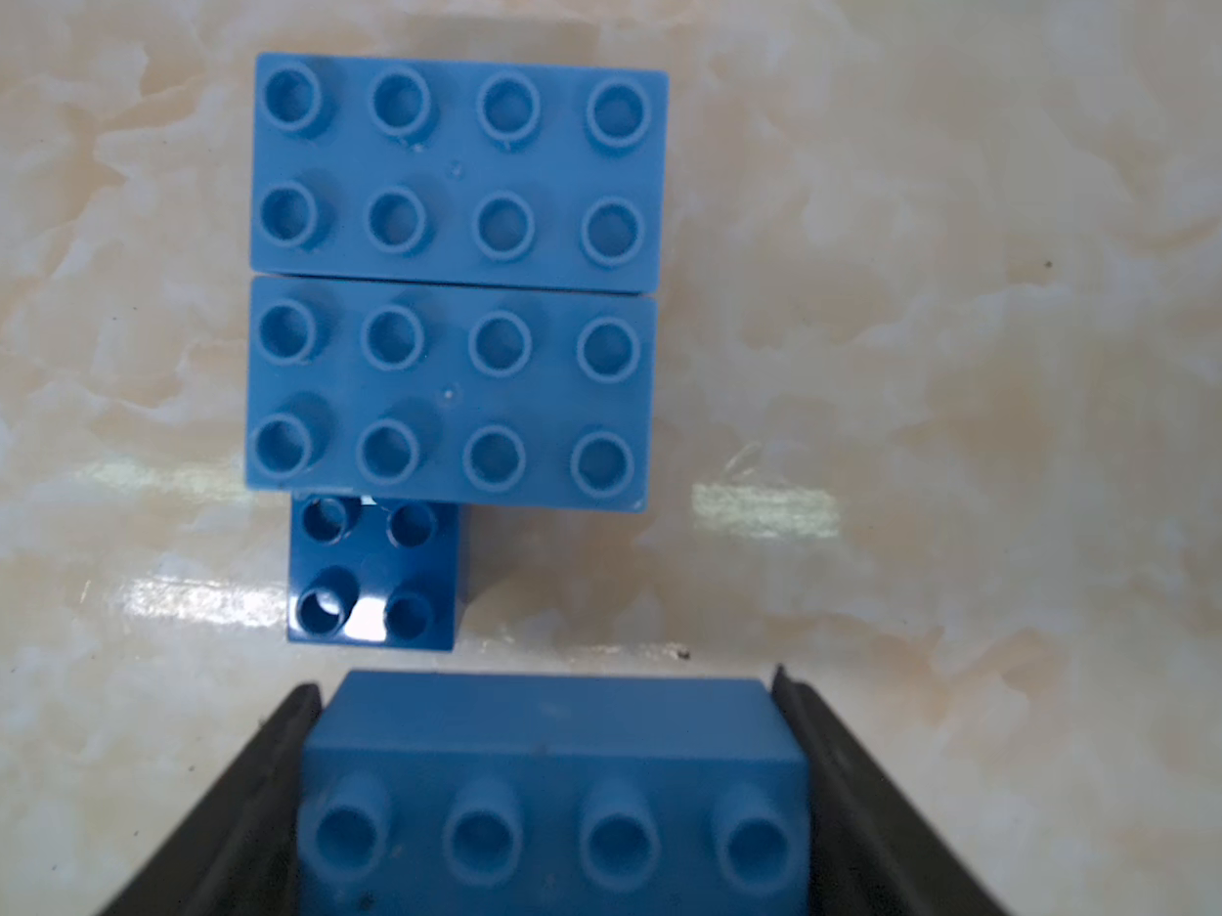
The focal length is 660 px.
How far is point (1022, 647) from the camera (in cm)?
14.4
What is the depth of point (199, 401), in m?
0.142
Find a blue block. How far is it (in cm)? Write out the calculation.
Location: (543, 823)
Endpoints: (299, 819), (807, 819)
Size in pixels = 807 - 299 = 508 px
Real size ~ 5.9 cm
Distance from the camera = focal length * real size / size in pixels = 660 * 5.9 / 508 = 7.7 cm
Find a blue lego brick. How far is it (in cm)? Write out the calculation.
Location: (438, 171)
Endpoints: (253, 162), (663, 182)
Size in pixels = sqrt((663 - 253)**2 + (182 - 162)**2) = 410 px
Real size ~ 6.2 cm
Distance from the camera = focal length * real size / size in pixels = 660 * 6.2 / 410 = 10.0 cm
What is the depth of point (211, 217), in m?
0.140
